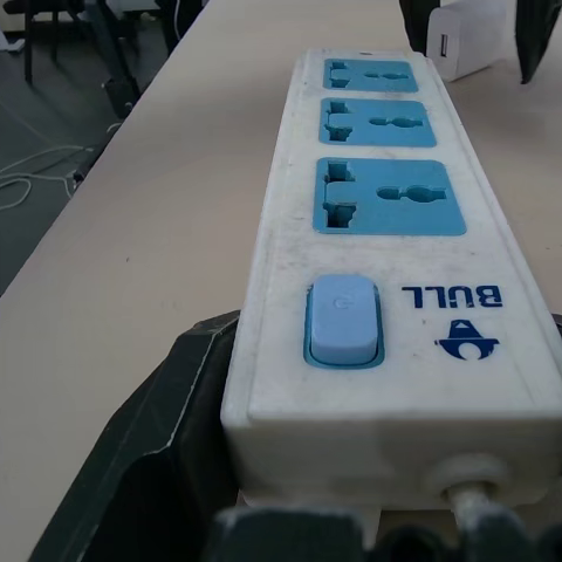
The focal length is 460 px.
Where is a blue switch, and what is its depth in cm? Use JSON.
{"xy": [345, 319], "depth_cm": 6.9}
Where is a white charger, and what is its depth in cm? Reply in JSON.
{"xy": [465, 28], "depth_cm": 22.3}
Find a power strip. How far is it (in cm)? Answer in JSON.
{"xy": [402, 371], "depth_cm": 6.7}
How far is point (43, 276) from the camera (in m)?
0.147
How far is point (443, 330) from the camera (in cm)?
7.2
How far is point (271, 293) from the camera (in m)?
0.077
